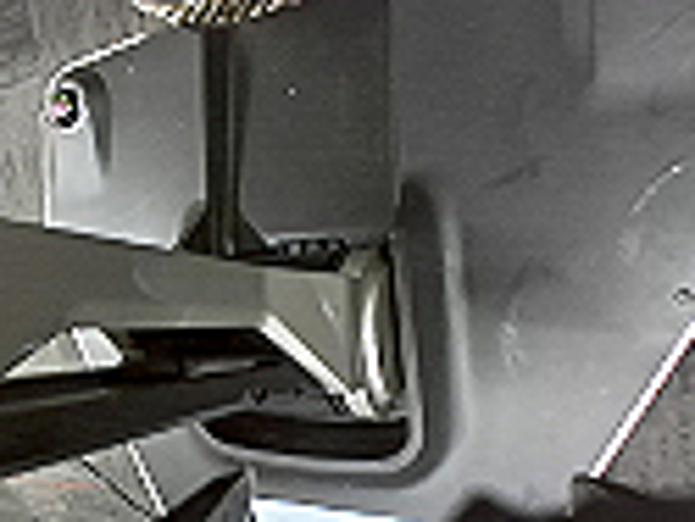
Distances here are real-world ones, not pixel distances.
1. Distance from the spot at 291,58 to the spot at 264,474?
401 mm
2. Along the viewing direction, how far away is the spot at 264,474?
439 mm
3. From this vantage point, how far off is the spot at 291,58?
482 mm
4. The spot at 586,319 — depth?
352 mm
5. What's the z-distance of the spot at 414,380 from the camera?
378 mm
